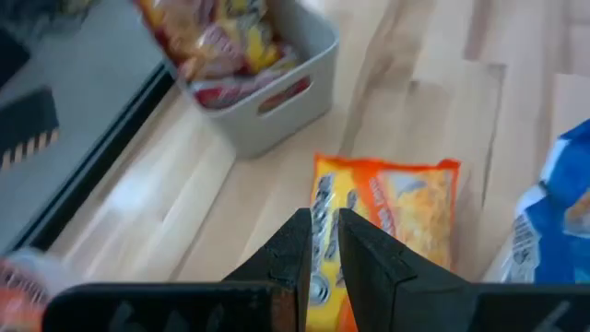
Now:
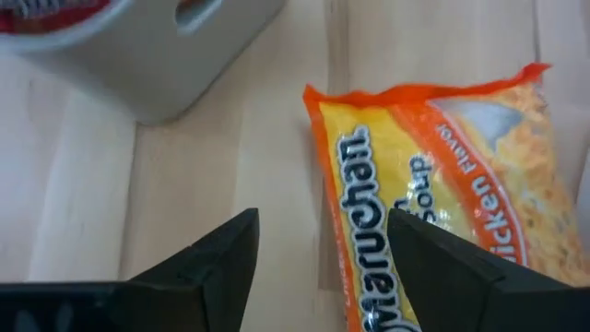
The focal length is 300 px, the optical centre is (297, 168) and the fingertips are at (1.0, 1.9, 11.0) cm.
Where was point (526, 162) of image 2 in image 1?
[417, 208]
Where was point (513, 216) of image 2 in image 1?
[397, 233]
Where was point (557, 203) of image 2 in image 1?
[429, 234]
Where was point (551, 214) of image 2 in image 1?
[422, 239]
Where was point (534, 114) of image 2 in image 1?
[435, 185]
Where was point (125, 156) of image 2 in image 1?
[224, 173]
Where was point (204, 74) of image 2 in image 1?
[271, 138]
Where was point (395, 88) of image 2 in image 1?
[360, 160]
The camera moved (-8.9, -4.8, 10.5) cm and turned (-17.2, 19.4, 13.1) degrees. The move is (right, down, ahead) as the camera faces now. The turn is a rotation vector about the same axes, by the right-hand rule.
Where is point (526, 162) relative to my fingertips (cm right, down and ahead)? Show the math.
Match in image 1: (417, 208)
Lens distortion: small
Corrected for the turn = (417, 208) rotated by (17.2, -19.4, -13.1) degrees = (306, 102)
Disparity in x = 306 - 526 = -220 px
Pixels from centre = 306 - 297 = 9 px
Depth = (focal length × move right - pixels from centre × move ahead) / disparity = (300 × (-8.9) - 9 × 10.5) / (-220) = (-2670 - 94.5) / (-220) = -2764.5 / (-220) = 12.6 cm
Right of the camera ≈ 9.8 cm
Down from the camera ≈ -0.3 cm
From the fingertips = (right, down, depth) - fingertips = (9.8, -0.3, 12.6) - (1.0, 1.9, 11.0) = (8.8, -2.2, 1.6) cm
Between the fingers? no
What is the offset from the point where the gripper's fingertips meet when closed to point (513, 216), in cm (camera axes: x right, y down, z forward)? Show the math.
Match in image 1: (397, 233)
Lens distortion: small
Corrected for the turn = (397, 233) rotated by (17.2, -19.4, -13.1) degrees = (293, 129)
Disparity in x = 293 - 513 = -220 px
Pixels from centre = 293 - 297 = -4 px
Depth = (focal length × move right - pixels from centre × move ahead) / disparity = (300 × (-8.9) - (-4) × 10.5) / (-220) = (-2670 - (-42)) / (-220) = -2628 / (-220) = 11.9 cm
Right of the camera ≈ 8.7 cm
Down from the camera ≈ 1.9 cm
From the fingertips = (right, down, depth) - fingertips = (8.7, 1.9, 11.9) - (1.0, 1.9, 11.0) = (7.7, 0.0, 0.9) cm
Between the fingers? no
